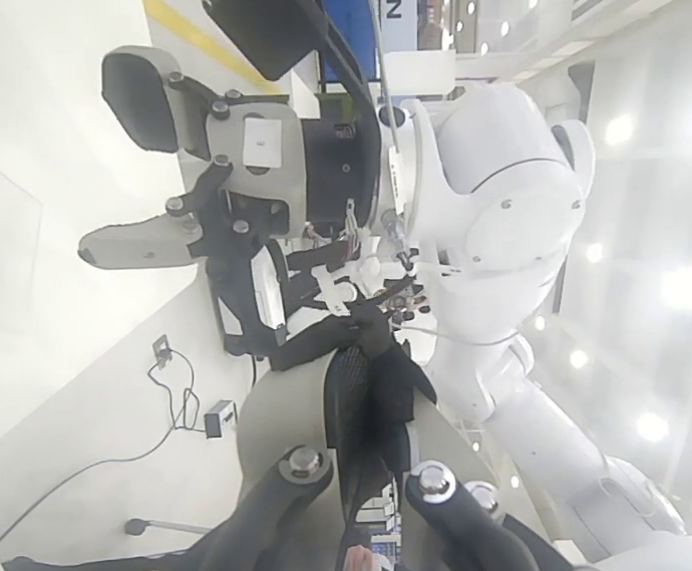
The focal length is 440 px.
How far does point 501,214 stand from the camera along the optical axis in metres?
0.27

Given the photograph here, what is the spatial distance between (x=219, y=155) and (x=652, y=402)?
5510 mm

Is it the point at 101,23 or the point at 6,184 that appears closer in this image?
the point at 6,184

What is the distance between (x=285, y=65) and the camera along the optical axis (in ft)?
0.61

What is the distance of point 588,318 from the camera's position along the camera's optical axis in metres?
5.33

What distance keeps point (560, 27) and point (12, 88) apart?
666.8cm

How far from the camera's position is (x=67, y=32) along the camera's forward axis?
1.506 feet

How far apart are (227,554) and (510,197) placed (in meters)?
0.24

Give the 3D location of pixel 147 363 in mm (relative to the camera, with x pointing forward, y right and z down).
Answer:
(1786, -763, 328)

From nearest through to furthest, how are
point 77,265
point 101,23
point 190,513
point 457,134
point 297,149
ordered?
point 297,149, point 457,134, point 77,265, point 101,23, point 190,513

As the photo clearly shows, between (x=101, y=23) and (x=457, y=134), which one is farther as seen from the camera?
(x=101, y=23)

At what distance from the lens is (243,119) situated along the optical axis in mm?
268

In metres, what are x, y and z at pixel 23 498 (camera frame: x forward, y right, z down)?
(1.125, -0.814, 0.551)

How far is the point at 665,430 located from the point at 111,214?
17.766 feet

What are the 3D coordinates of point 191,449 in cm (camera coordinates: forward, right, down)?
(204.9, -71.7, 78.4)

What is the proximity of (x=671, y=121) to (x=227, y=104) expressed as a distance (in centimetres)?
568.7

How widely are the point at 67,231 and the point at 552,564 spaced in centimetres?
45.4

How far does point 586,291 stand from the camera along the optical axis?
5.41m

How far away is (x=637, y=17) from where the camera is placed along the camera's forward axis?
5.10 metres

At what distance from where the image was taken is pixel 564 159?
0.895ft

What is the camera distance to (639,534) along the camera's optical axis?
0.43 m

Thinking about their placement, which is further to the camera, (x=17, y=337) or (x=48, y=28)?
(x=48, y=28)

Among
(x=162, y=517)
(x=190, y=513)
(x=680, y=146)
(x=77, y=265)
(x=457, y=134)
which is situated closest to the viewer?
(x=457, y=134)
